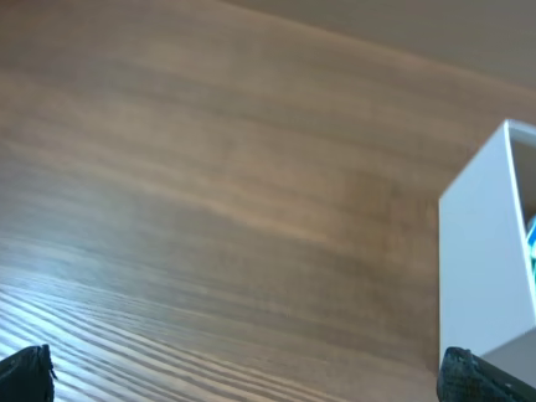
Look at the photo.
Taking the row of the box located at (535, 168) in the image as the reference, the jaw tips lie below it.
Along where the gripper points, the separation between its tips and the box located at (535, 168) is 258 millimeters.
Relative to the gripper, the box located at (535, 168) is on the right.
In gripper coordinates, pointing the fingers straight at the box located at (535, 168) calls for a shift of 246 millimeters to the right and 35 millimeters down.
